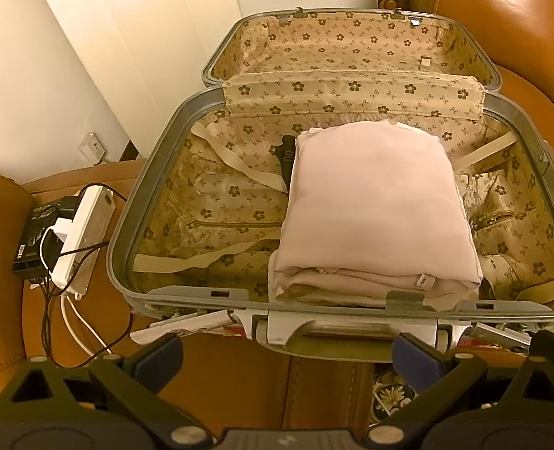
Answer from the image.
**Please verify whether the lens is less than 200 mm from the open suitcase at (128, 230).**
No.

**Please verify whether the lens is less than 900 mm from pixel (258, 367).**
Yes.

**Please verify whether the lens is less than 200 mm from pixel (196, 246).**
No.

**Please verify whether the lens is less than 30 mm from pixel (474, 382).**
No.

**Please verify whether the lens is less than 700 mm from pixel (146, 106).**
No.

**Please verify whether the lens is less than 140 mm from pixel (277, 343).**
No.

